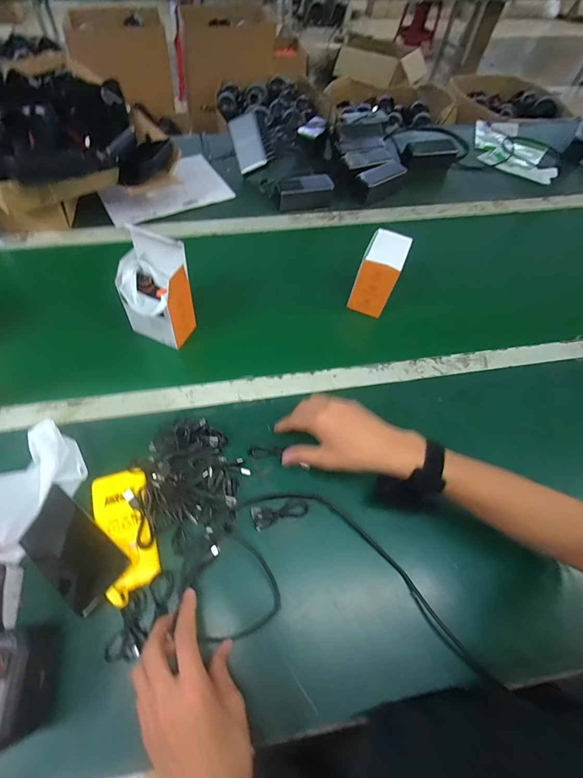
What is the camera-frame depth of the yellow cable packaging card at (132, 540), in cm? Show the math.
Edges: (106, 475), (126, 605)
Physical span across the line of sight ≈ 16.5 cm
Span in pixels = √((126 - 106)² + (605 - 475)²) = 132 px
Focal length ≈ 350 px
Depth = focal length · physical span / span in pixels = 350 · 16.5 / 132 = 43.8 cm
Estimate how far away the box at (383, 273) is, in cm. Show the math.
Edges: (395, 232), (362, 314)
Physical span across the line of sight ≈ 16.3 cm
Span in pixels = √((395 - 362)² + (314 - 232)²) = 88 px
Depth = focal length · physical span / span in pixels = 350 · 16.3 / 88 = 64.8 cm
